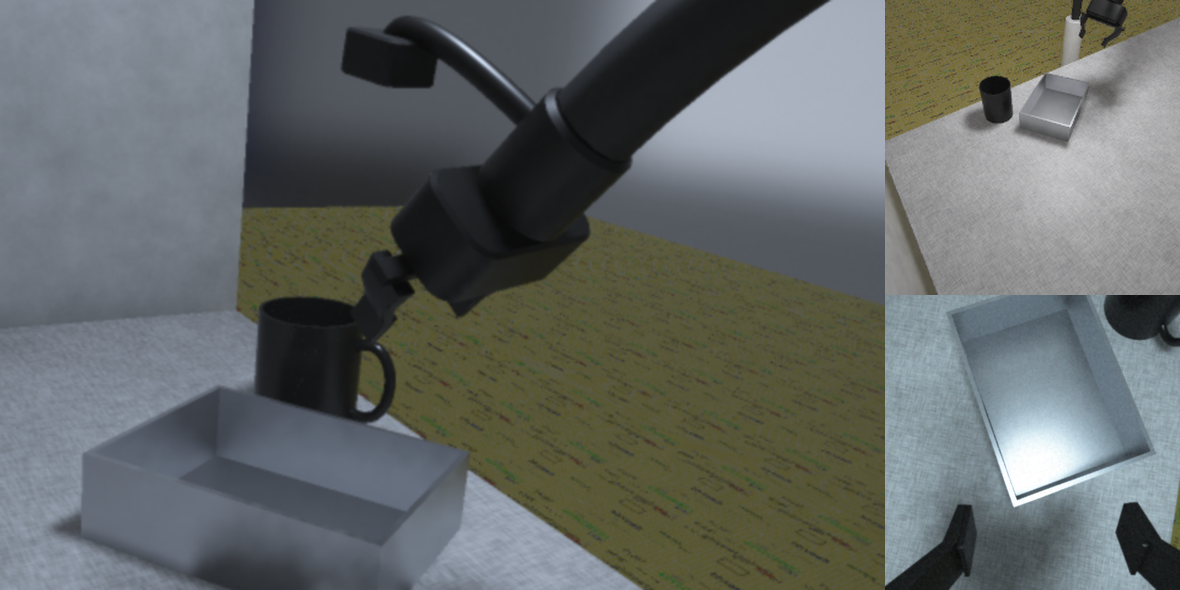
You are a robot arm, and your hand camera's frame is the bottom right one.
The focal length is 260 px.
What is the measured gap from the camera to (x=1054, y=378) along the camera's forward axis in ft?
1.058

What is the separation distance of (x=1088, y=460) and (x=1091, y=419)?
0.050 meters

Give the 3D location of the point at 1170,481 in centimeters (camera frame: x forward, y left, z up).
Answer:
(32.0, -16.7, -4.7)

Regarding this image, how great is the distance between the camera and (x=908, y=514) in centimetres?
29.4

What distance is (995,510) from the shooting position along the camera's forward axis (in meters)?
0.302

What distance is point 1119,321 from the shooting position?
1.052 feet

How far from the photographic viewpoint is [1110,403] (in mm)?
310

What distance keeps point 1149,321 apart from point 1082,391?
10.6cm

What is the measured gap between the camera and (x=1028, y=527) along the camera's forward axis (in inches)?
11.88

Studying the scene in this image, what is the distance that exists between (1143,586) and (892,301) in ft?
1.524

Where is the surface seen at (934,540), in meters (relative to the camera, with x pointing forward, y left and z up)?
(0.293, 0.113, -0.113)

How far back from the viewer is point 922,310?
325mm

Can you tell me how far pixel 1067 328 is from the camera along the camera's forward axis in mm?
331

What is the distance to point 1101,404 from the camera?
0.323m

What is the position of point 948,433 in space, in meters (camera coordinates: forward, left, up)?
(0.308, 0.102, 0.011)
